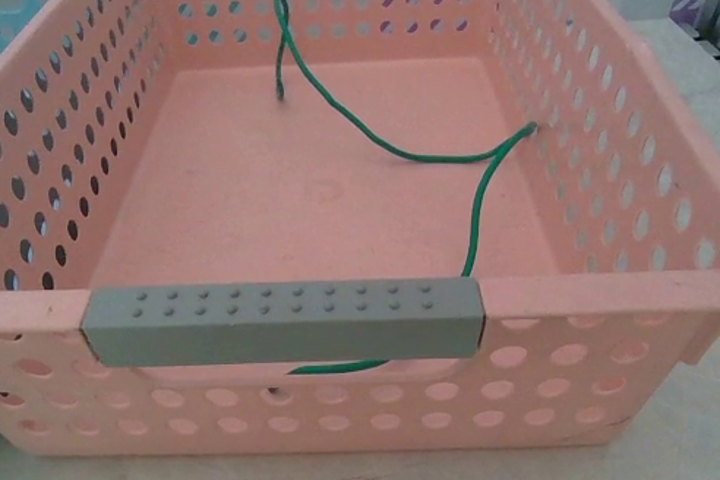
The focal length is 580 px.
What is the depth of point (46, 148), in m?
0.213
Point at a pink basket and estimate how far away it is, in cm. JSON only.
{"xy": [319, 231], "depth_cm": 25.2}
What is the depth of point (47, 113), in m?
0.214
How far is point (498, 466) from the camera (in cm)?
17.8
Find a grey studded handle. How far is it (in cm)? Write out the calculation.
Location: (283, 319)
Edge pixels: (81, 328), (484, 317)
Apparent span = sqrt((484 - 81)**2 + (328 - 317)**2) = 403 px
Actual span ~ 7.9 cm
Depth = focal length * actual span / apparent span = 580 * 7.9 / 403 = 11.4 cm
